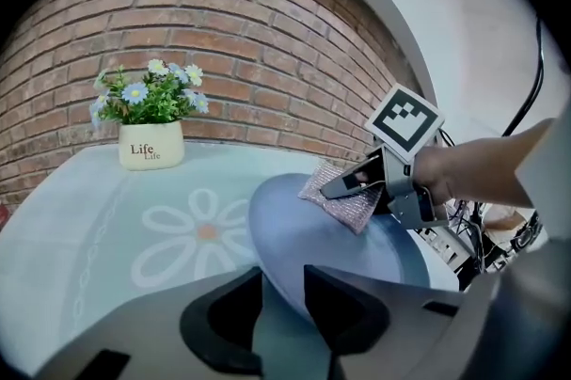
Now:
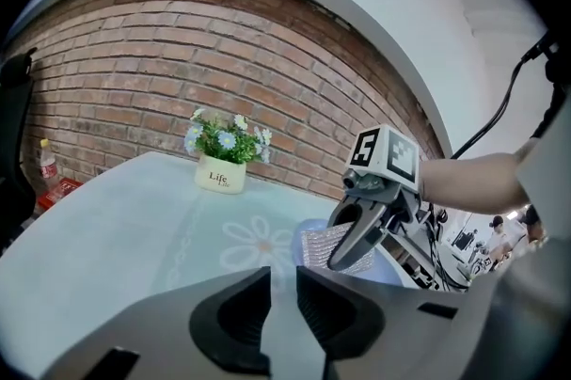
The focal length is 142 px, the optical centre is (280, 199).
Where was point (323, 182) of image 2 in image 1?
[294, 133]
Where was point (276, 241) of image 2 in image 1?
[227, 220]
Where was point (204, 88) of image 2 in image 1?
[125, 53]
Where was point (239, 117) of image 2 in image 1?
[155, 62]
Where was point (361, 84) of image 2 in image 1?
[324, 14]
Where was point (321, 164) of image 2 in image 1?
[288, 111]
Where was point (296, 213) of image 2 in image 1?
[262, 174]
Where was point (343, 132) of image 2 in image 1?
[310, 69]
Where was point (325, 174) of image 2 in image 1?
[296, 123]
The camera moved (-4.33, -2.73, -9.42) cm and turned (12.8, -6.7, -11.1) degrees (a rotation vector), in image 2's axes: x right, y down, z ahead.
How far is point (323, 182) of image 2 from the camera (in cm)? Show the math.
In image 1: (294, 133)
Lens distortion: small
Corrected for the turn = (294, 133) rotated by (-12.8, 6.7, 11.1) degrees = (318, 173)
Parallax in y = 173 − 182 = -9 px, too small to triangulate
Estimated depth ≈ 60.2 cm
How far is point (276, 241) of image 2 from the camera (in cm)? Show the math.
In image 1: (227, 220)
Lens distortion: small
Corrected for the turn = (227, 220) rotated by (-12.8, 6.7, 11.1) degrees = (237, 243)
Parallax in x = 237 − 276 = -39 px
Pixels from centre = 237 − 280 = -43 px
Depth = (focal length × move right − pixels from centre × move ahead) ÷ parallax = (142 × (-4.33) − (-43) × (-9.42)) ÷ (-39) = (-614.86 − 405.06) ÷ (-39) = -1019.92 ÷ (-39) = 26.2 cm
